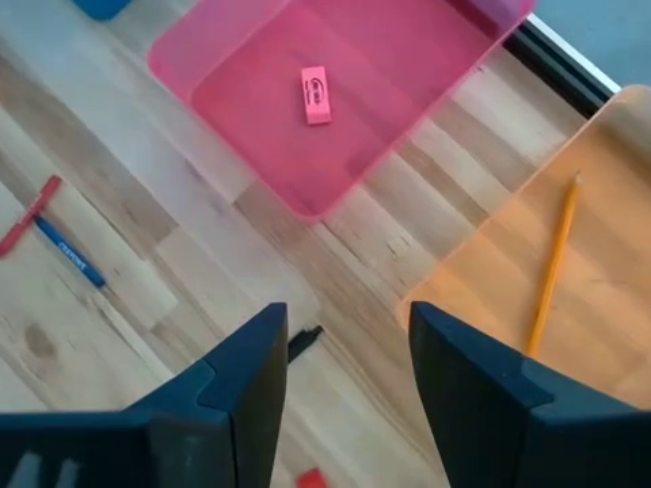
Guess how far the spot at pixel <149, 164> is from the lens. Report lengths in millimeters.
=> 383
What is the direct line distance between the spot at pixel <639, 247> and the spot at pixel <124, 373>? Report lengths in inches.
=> 17.5
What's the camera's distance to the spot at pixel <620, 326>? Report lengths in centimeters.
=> 36.8
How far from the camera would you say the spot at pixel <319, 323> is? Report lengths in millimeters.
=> 366
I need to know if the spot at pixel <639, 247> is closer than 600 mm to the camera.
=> yes
